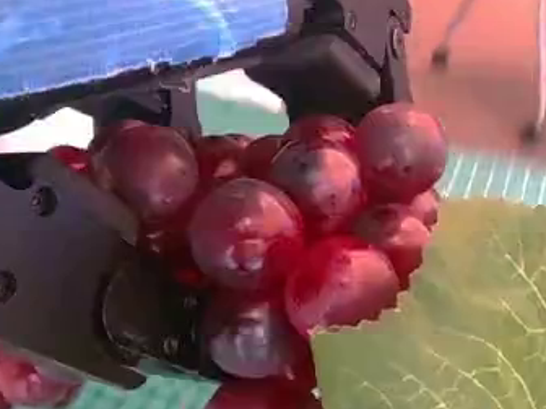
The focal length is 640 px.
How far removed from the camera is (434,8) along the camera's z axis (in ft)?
6.997

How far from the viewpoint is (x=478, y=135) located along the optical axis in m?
1.551

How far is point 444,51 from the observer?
188.8 cm

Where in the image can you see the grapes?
[275,260]

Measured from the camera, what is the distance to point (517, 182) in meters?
0.371

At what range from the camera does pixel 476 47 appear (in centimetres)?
190.3
